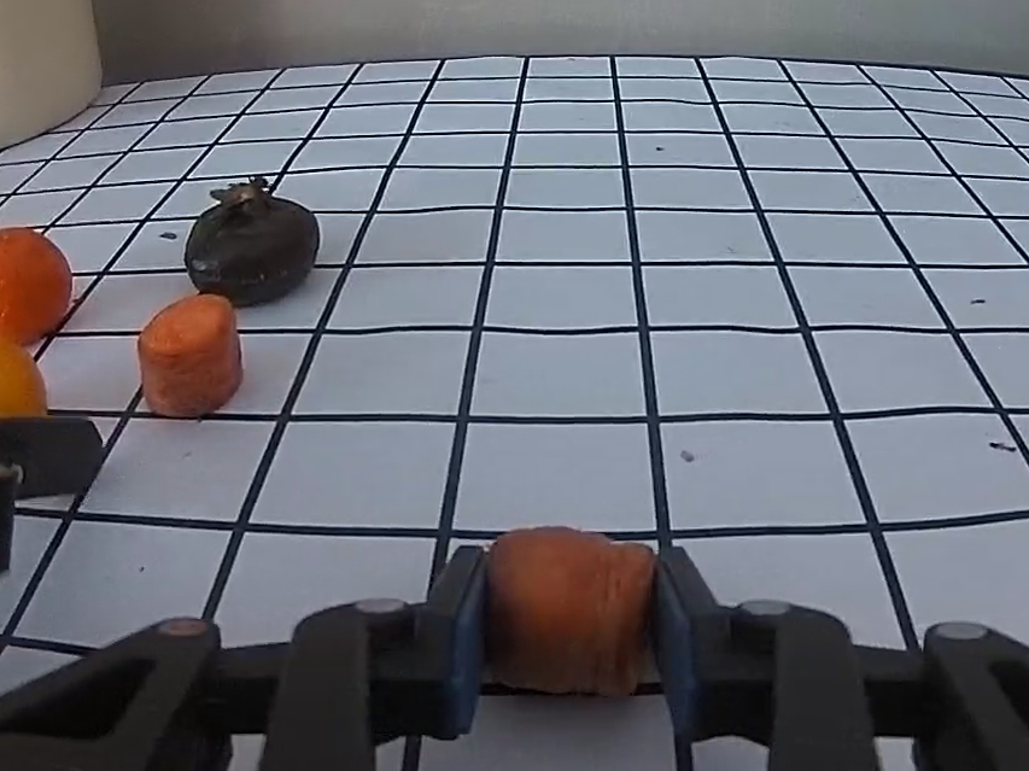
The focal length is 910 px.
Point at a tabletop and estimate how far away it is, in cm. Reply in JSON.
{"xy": [835, 285], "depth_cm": 28.4}
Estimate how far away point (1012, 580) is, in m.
0.178
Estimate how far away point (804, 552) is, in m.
0.190
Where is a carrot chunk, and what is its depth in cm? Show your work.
Position in the image: (571, 606)
Opposite edges: (566, 694), (574, 528)
Size in the image = sqrt((574 - 566)^2 + (694 - 528)^2) = 166 px
Actual size ≈ 2.5 cm
Distance = focal length * actual size / size in the image = 910 * 2.5 / 166 = 13.7 cm
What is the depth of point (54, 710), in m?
0.069
